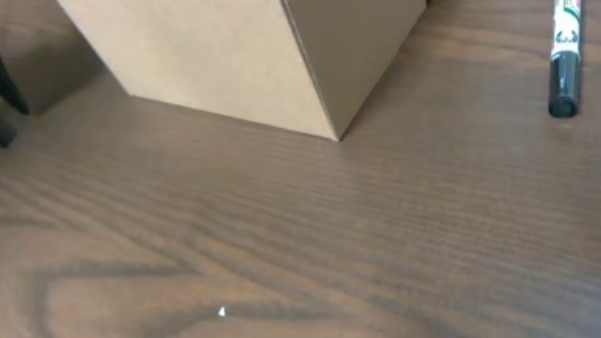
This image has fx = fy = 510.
camera depth of pixel (251, 246) = 0.269 metres
3D distance between pixel (33, 268) and pixel (388, 52) = 0.256 metres
pixel (467, 184) compared to pixel (240, 162), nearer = Pixel (467, 184)
distance pixel (126, 67) to pixel (251, 246) = 0.175 metres
pixel (196, 24) camera range = 0.278 metres
pixel (126, 67) observed depth = 0.367 metres
